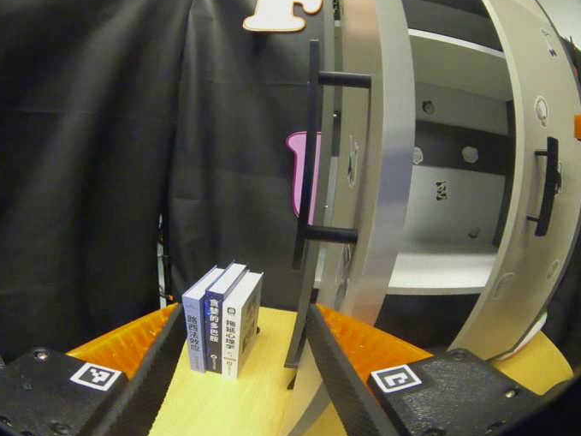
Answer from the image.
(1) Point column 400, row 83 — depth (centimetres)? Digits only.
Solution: 10
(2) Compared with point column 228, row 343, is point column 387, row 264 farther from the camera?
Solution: no
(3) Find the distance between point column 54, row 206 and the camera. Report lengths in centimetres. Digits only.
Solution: 33
